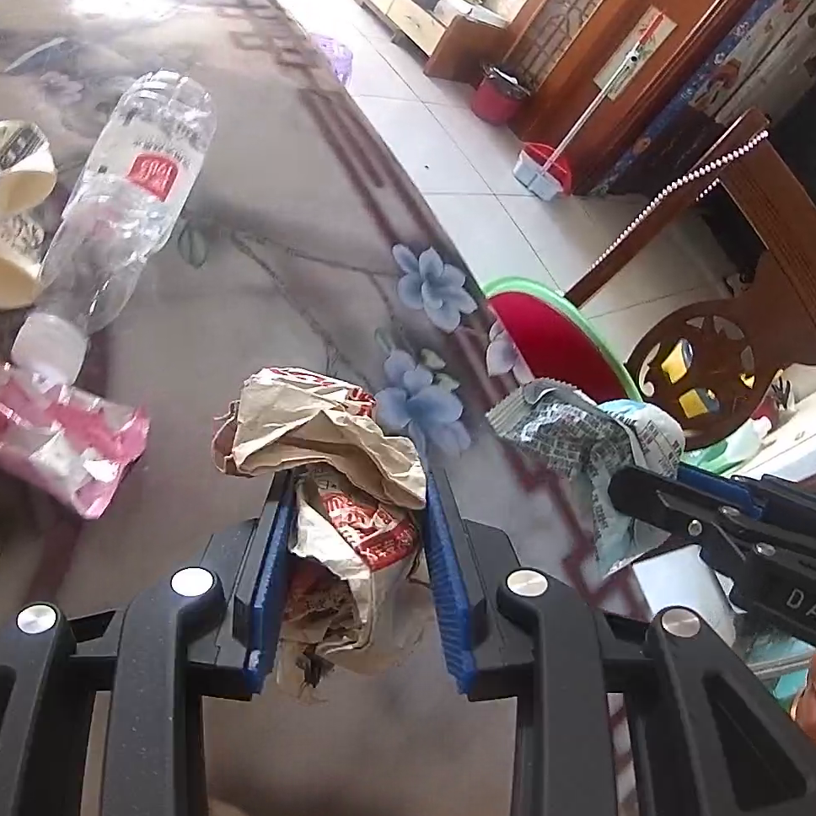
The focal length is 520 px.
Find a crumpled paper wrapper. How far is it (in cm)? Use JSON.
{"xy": [335, 458], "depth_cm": 10.8}
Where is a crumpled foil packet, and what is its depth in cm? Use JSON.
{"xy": [580, 432], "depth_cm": 18.0}
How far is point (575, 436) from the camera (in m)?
0.181
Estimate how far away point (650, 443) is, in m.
0.174
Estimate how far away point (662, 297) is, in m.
2.030
